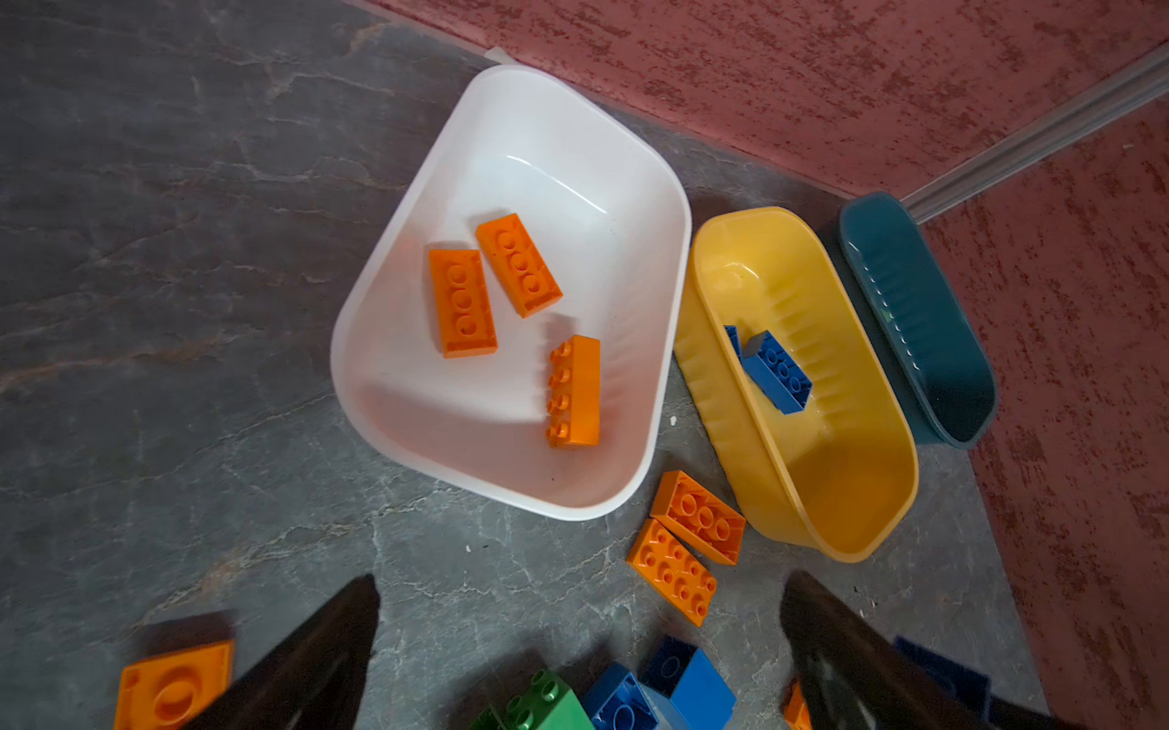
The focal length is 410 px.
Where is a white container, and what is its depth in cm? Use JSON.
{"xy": [530, 153], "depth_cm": 30.6}
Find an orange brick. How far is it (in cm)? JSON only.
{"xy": [659, 558], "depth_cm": 27.1}
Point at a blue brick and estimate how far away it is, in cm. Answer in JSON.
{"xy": [691, 695], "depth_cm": 23.2}
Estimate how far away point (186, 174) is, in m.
0.221
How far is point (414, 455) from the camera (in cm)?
17.0
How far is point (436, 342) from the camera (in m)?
0.252
